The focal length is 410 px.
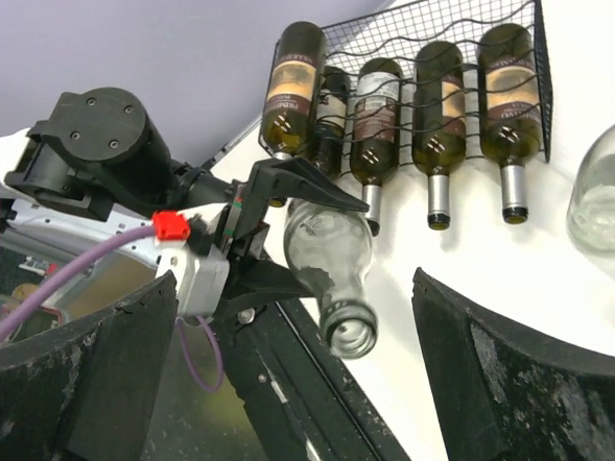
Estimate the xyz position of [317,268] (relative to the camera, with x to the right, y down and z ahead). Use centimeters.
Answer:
(0.8, 2.8, 30.2)

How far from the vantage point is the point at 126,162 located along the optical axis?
0.281 metres

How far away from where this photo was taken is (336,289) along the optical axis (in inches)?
9.95

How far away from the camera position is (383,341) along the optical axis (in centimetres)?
54.9

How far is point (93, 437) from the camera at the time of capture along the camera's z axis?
0.299 feet

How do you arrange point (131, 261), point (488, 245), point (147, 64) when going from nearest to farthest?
point (488, 245) < point (147, 64) < point (131, 261)

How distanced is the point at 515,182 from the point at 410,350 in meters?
0.249

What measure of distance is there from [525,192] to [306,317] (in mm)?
341

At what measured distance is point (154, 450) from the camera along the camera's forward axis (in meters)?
0.631

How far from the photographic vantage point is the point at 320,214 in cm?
34.0

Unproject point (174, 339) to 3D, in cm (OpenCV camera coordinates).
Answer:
(-22.5, 18.5, 69.5)

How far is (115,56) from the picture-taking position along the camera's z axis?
64.8 cm

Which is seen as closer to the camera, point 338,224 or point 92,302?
point 338,224

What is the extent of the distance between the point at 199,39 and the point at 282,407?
61.1 centimetres

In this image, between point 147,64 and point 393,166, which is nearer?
point 393,166

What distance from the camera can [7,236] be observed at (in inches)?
21.00

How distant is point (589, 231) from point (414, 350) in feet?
0.808

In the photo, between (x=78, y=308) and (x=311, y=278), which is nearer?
(x=311, y=278)

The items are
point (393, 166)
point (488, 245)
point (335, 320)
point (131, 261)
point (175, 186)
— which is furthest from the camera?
point (131, 261)

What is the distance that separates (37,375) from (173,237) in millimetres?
172

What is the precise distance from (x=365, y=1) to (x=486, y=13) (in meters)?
0.253

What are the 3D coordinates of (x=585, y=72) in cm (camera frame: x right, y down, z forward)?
(39.6, -22.5, 57.3)

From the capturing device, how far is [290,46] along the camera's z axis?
1.940 feet
